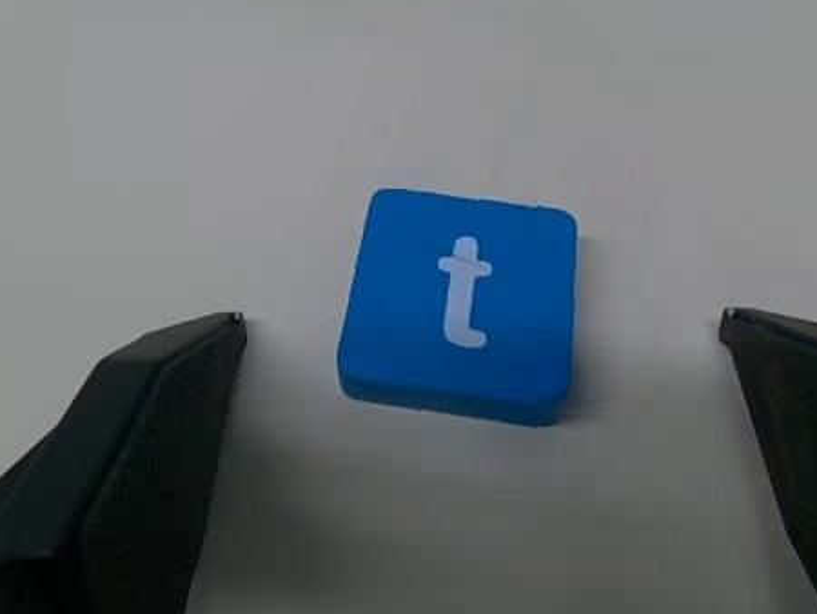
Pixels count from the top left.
**Question:** Determine the physical width of the blue block. A rough figure will do. Tell me briefly.
**Answer:** My estimate is 29 millimeters.

**Question:** Tell me the distance between the camera and the blue block. A rough figure will do. Tell me briefly.
**Answer:** Its depth is about 93 millimeters.

